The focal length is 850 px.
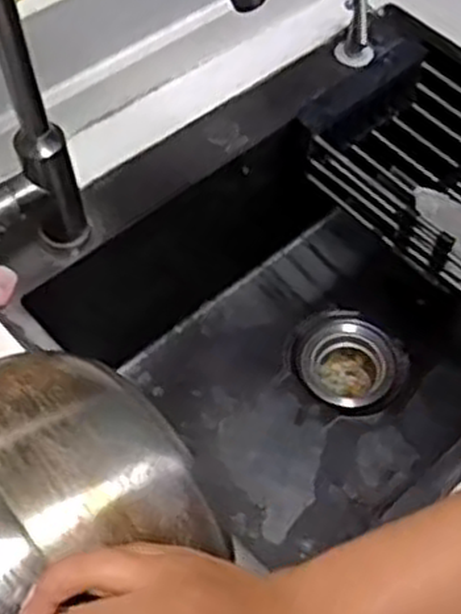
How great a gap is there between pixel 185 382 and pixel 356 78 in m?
0.38

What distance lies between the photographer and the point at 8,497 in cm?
41.4

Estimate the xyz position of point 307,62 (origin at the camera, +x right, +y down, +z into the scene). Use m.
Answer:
(0.084, -0.265, 0.913)

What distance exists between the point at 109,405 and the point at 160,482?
2.11 inches

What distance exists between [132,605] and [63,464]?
0.322 feet

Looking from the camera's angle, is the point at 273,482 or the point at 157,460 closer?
the point at 157,460

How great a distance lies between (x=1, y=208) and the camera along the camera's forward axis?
706 millimetres

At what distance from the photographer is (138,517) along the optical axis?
43.5 cm

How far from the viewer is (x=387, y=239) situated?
0.87 meters

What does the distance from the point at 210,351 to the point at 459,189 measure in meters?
0.33

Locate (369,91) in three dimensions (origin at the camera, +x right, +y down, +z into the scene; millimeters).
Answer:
(148, -229, 890)

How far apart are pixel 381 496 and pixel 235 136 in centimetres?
39.3

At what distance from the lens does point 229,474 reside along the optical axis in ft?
2.85

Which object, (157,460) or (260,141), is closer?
(157,460)

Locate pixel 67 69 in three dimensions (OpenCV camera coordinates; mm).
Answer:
(-165, -243, 876)

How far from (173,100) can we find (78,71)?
100 millimetres

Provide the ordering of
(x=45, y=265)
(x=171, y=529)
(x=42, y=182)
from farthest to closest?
(x=45, y=265)
(x=42, y=182)
(x=171, y=529)

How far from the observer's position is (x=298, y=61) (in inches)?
35.93

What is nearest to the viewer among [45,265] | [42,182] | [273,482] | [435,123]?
[42,182]

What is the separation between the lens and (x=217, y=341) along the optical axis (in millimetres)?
954

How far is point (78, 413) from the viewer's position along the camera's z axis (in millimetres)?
460

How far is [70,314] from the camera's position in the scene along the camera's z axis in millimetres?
972

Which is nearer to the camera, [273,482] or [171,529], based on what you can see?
[171,529]
